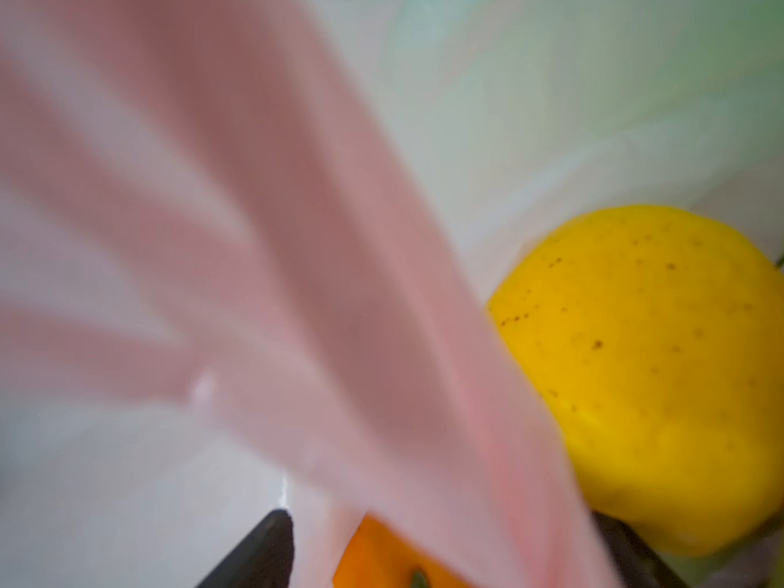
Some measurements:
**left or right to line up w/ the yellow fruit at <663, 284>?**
right

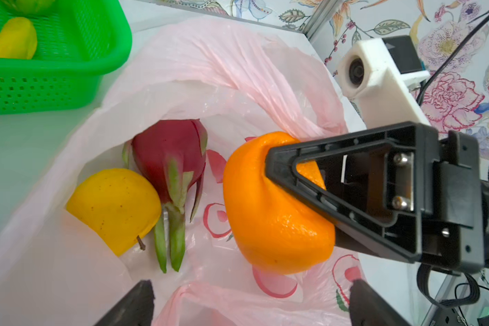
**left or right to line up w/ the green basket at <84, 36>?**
left

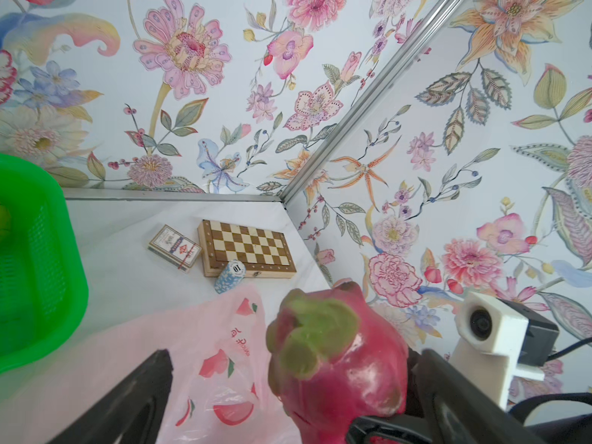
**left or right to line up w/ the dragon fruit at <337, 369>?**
right

